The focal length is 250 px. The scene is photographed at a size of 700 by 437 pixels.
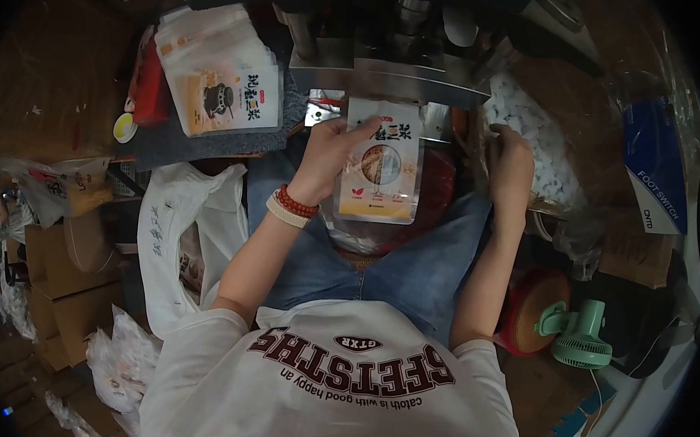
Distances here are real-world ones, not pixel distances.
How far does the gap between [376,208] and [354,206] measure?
29 millimetres

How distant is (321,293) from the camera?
453 mm

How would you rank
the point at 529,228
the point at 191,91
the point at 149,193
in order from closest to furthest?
the point at 191,91, the point at 149,193, the point at 529,228

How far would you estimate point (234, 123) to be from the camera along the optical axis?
1.080ft

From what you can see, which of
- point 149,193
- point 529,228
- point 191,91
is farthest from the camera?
point 529,228

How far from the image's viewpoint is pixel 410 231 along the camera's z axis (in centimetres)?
54.2

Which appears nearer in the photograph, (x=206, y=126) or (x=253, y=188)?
(x=206, y=126)

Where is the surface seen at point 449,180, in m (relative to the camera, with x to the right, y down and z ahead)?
(0.233, -0.089, 0.546)

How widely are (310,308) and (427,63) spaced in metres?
0.38

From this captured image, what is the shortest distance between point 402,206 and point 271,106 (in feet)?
0.76

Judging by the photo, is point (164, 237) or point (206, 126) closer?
point (206, 126)

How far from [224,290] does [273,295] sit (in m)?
0.14

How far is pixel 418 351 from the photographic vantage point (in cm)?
25.7

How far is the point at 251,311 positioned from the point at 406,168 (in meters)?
0.29

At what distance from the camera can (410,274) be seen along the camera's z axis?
48.2 cm

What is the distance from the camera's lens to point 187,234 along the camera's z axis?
527mm

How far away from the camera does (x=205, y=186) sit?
413 millimetres

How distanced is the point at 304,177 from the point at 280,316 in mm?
281

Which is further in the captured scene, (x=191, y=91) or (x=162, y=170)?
(x=162, y=170)

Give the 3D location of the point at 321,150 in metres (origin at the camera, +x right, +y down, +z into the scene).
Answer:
(-0.032, -0.078, 0.274)

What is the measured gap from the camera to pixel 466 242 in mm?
478

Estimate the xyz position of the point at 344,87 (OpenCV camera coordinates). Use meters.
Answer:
(-0.005, -0.168, 0.288)

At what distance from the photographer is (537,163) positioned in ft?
0.97
